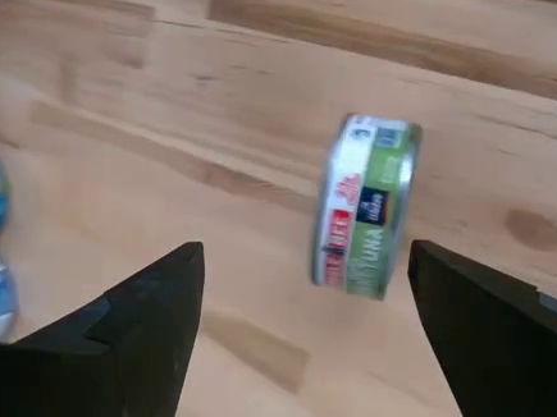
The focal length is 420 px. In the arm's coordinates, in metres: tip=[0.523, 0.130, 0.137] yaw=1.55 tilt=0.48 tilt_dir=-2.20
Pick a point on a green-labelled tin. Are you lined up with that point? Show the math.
Green-labelled tin: at (369, 224)
Where the gripper would land: (356, 224)
Error right in the image ≈ 0.005 m
Error up in the image ≈ 0.000 m
Image right, in the arm's axes = (cos(yaw), sin(yaw)) = (cos(1.55), sin(1.55)) = (0.021, 1.000)
Image up, in the arm's axes = (-sin(yaw), cos(yaw)) = (-1.000, 0.021)
Move = error right × image right + error up × image up = 0.005 × (0.021, 1.000) + 0.000 × (-1.000, 0.021) = (0.000, 0.005) m
Target = tip + move = (0.523, 0.130) + (0.000, 0.005) = (0.523, 0.135) m
Length of the move = √(0.000² + 0.005²) = 0.005 m
Lined up (within 0.02 m)? 0.005 < 0.02, so yes
